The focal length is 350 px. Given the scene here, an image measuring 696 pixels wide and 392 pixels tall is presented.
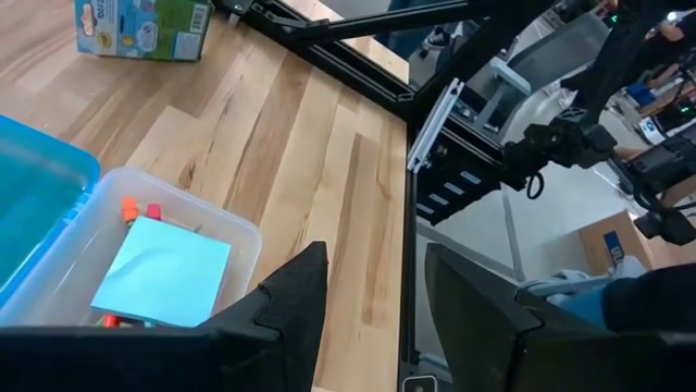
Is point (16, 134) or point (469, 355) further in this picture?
point (16, 134)

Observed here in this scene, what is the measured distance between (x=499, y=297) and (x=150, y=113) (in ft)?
1.252

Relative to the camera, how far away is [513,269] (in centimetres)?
227.2

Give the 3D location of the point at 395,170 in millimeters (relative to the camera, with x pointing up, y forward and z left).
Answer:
(43, 528, -67)

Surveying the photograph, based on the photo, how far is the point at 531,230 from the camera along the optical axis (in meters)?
2.660

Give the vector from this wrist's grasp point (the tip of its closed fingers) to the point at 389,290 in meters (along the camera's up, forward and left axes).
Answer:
(-0.086, 0.299, -0.035)

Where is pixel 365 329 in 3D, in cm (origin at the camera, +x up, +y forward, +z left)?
(-13.5, 36.5, -1.6)

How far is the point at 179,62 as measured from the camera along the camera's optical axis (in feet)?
1.334

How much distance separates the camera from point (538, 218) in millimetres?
2817

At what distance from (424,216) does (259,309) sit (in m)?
0.751

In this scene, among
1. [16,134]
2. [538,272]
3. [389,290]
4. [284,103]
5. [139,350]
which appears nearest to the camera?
[139,350]

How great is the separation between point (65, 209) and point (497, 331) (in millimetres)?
324

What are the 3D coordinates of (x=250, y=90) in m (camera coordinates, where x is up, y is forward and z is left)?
(0.137, 0.445, 0.127)

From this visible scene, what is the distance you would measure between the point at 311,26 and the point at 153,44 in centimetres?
21.7

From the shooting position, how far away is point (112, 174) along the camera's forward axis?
0.871 ft

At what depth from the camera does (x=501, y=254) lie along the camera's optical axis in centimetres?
228.6

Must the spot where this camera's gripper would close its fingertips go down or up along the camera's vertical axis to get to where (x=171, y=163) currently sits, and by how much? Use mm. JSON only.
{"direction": "up", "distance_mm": 53}

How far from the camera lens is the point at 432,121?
1.817 ft

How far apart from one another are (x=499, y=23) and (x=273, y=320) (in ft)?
1.732

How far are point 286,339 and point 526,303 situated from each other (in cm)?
4.6

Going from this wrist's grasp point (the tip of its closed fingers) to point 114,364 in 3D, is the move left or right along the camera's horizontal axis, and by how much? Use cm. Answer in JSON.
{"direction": "left", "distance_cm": 3.3}

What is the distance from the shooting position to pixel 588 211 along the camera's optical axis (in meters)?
3.462

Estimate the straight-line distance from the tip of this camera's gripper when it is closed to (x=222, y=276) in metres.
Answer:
0.219

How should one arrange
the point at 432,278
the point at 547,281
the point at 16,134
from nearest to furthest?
the point at 432,278 → the point at 16,134 → the point at 547,281

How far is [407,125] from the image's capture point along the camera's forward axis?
1.994 ft

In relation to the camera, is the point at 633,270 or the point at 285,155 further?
the point at 633,270

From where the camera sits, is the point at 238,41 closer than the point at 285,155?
No
